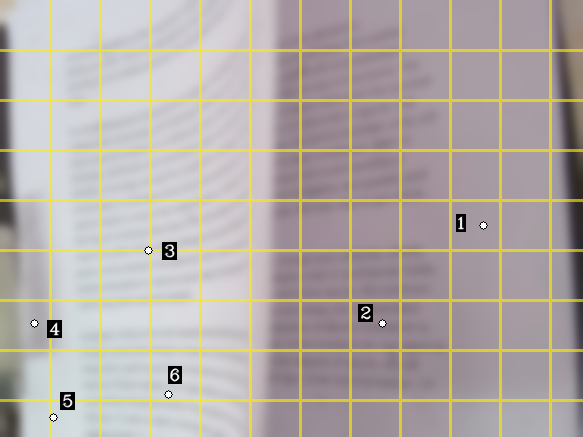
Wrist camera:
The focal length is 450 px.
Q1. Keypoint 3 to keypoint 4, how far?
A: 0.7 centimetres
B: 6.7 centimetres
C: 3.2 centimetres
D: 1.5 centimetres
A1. B

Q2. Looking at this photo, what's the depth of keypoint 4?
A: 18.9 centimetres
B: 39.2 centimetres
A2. A

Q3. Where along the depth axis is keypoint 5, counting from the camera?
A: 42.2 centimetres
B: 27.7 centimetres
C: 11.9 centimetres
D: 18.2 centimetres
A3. D

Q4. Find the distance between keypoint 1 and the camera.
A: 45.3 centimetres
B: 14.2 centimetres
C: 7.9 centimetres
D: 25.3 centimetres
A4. B

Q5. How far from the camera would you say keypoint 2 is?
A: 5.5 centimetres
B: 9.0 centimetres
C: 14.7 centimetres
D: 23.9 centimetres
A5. C

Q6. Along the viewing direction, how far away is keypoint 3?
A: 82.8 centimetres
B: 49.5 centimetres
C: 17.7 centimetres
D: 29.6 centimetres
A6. C

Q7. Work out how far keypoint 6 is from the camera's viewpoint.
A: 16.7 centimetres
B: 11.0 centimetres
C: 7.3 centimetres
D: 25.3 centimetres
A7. A

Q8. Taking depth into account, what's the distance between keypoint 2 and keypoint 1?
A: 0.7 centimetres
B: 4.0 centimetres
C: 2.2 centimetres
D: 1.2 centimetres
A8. B

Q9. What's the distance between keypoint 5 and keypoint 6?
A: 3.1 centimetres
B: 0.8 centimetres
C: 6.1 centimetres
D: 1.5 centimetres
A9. C

